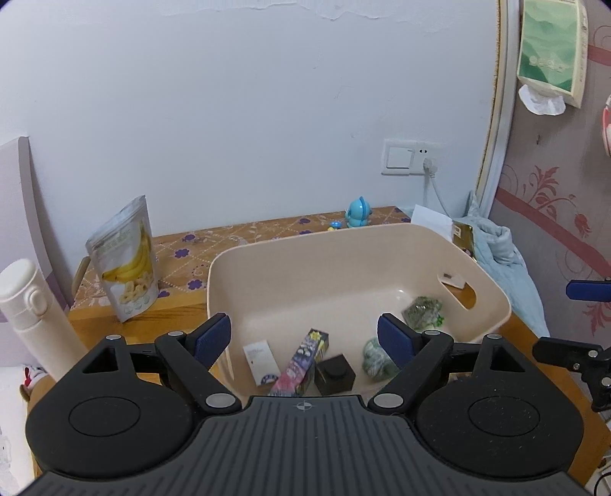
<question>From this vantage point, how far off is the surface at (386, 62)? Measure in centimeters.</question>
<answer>50.5 centimeters</answer>
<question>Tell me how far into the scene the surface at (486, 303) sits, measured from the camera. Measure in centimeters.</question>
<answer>28.3 centimeters</answer>
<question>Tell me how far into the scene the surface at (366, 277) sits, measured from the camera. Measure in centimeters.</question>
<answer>40.8 centimeters</answer>
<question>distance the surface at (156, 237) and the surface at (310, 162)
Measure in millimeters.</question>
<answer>370 millimeters</answer>
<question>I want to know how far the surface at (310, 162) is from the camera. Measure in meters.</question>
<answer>0.589 meters</answer>
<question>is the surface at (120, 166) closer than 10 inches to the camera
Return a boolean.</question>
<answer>false</answer>
